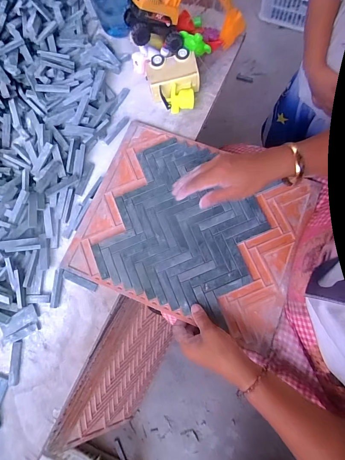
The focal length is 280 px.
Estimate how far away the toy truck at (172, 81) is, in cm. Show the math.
Opposite edges: (179, 50), (179, 112)
Physical size ≈ 11.9 cm
Size in pixels = 112 - 50 = 62 px
Depth = focal length × physical size / size in pixels = 280 × 11.9 / 62 = 53.7 cm
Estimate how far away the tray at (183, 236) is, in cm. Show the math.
Opposite edges: (83, 216), (285, 299)
Physical size ≈ 37.7 cm
Size in pixels = √((285 - 83)² + (299 - 216)²) = 218 px
Depth = focal length × physical size / size in pixels = 280 × 37.7 / 218 = 48.4 cm
